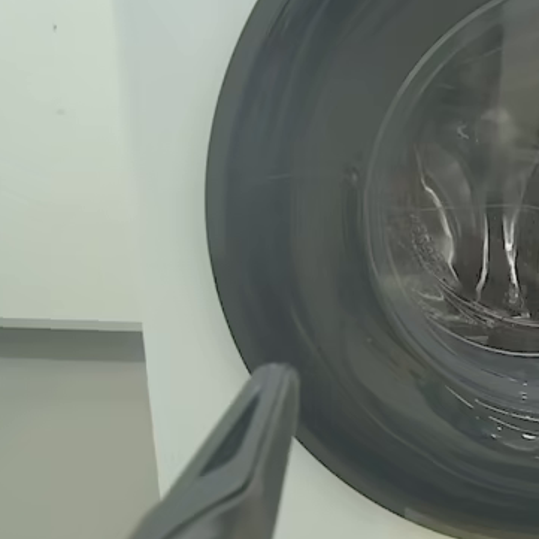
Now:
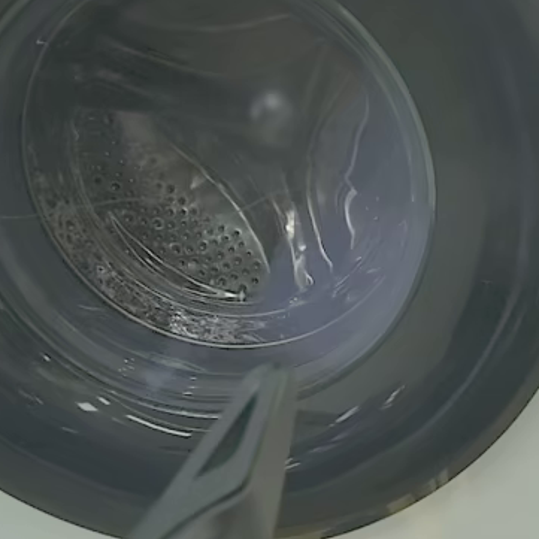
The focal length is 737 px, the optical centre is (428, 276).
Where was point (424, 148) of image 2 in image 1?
out of view
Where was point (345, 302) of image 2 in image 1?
out of view
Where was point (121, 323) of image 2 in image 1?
[450, 319]
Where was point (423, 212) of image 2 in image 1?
out of view
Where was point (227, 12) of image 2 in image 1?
out of view
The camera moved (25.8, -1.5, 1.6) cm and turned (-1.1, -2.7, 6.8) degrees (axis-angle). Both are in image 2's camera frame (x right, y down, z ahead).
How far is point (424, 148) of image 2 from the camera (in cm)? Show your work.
In image 1: out of view, so can't triangulate
Depth ≈ 44.2 cm
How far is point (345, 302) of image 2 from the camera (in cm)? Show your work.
In image 1: out of view, so can't triangulate
Depth ≈ 50.8 cm
